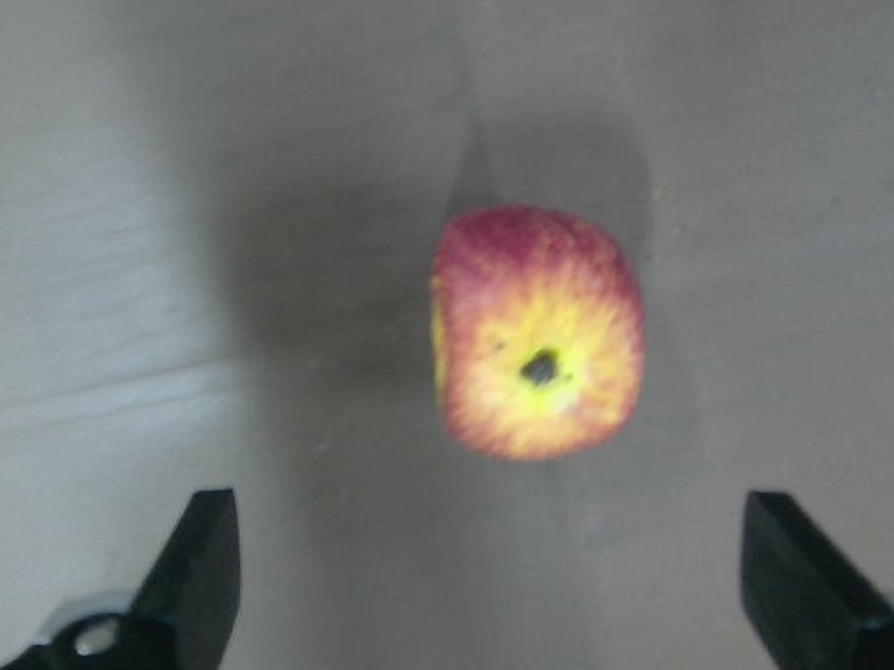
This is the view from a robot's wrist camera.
Operator: Tell me the width of the apple at (535, 295) in the real world. Answer in millimetres. A rough figure will do. Reply in plain English.
Robot: Around 53 mm, I'd say.
Operator: Along the viewing direction, how far away is the apple at (535, 295)? Answer in millimetres. A rough figure will do. Reply in plain English.
Robot: I'd estimate 203 mm.
